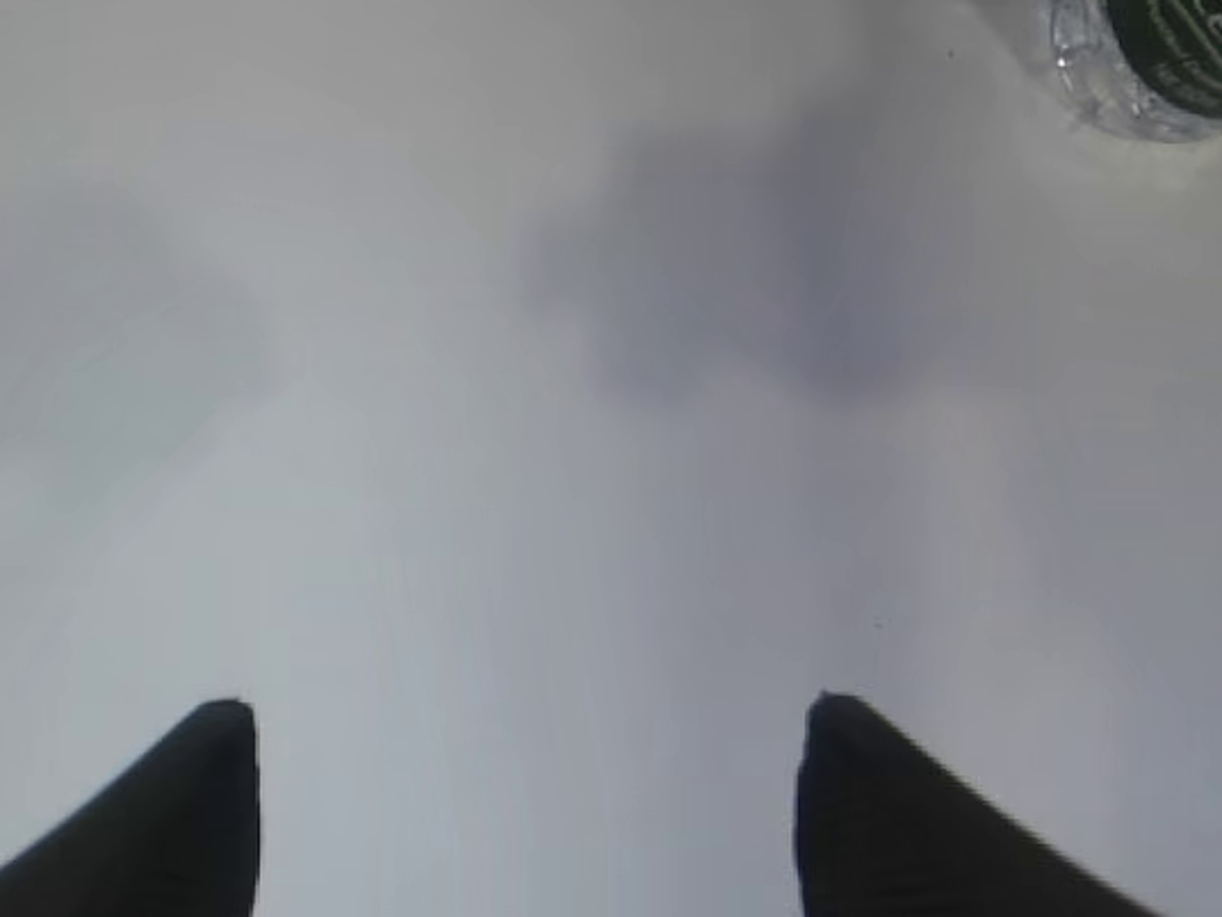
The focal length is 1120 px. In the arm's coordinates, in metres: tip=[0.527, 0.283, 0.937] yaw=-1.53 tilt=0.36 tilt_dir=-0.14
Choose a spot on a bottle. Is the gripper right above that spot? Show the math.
Bottle: at (1143, 42)
Going straight down, the gripper lands at: (477, 598)
Gap right in the image ≈ 0.146 m
Gap up in the image ≈ 0.129 m
Image right, in the arm's axes = (cos(yaw), sin(yaw)) = (cos(-1.53), sin(-1.53)) = (0.041, -0.999)
Image up, in the arm's axes = (-sin(yaw), cos(yaw)) = (0.999, 0.041)
Move = gap right × image right + gap up × image up = 0.146 × (0.041, -0.999) + 0.129 × (0.999, 0.041) = (0.135, -0.141) m
Target = tip + move = (0.527, 0.283) + (0.135, -0.141) = (0.662, 0.142) m
Distance to move = √(0.135² + (-0.141)²) = 0.195 m
Lined up (within 0.02 m)? 0.195 ≥ 0.02, so no
